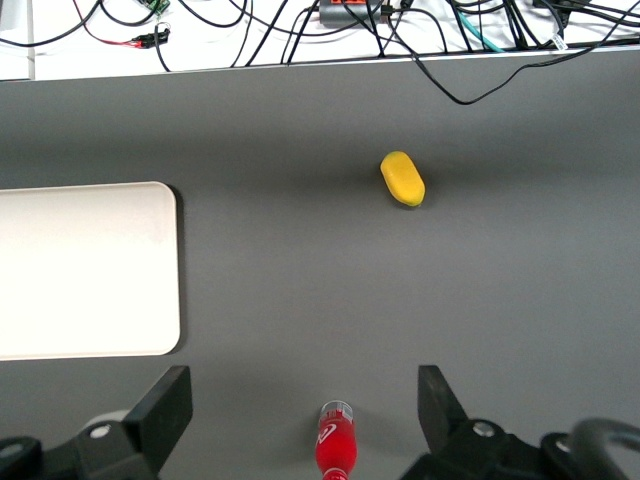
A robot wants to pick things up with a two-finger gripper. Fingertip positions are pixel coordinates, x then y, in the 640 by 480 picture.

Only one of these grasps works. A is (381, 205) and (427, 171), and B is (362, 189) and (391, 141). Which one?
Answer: A

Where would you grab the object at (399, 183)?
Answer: [[395, 207], [407, 152]]

